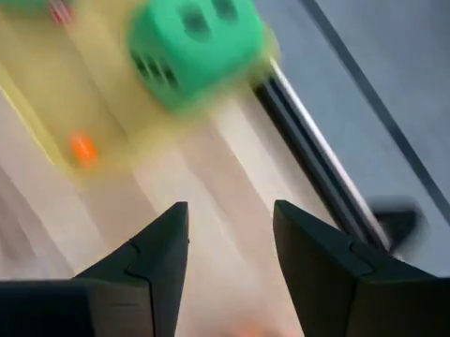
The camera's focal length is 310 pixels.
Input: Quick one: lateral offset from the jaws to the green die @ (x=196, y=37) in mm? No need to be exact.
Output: Left 19 millimeters
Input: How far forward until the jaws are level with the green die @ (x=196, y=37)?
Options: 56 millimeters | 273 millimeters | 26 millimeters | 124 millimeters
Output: 124 millimeters
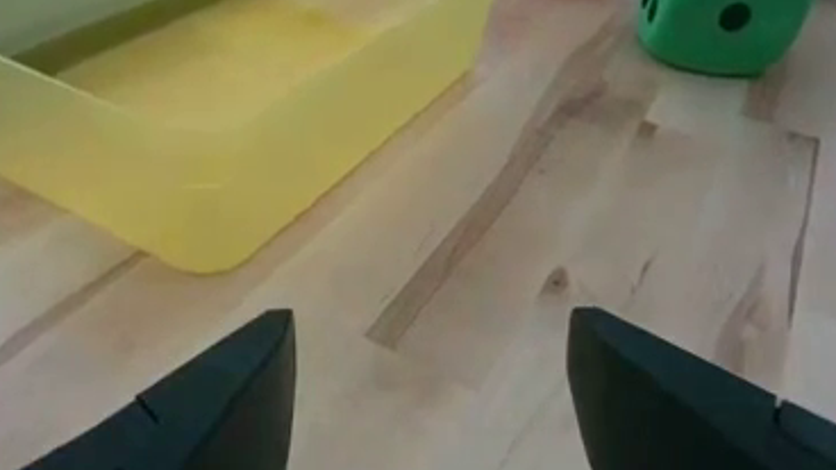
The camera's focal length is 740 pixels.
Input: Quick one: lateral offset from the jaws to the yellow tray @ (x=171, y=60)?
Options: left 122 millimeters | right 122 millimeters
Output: left 122 millimeters
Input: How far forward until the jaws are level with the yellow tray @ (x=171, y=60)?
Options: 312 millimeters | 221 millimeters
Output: 312 millimeters
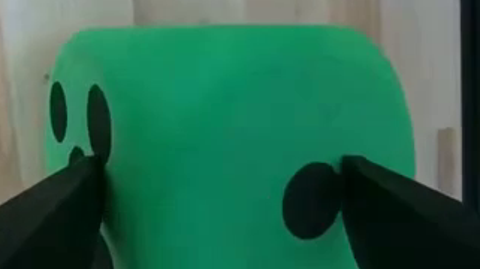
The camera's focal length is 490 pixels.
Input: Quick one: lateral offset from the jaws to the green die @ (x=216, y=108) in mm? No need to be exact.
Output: Left 4 millimeters
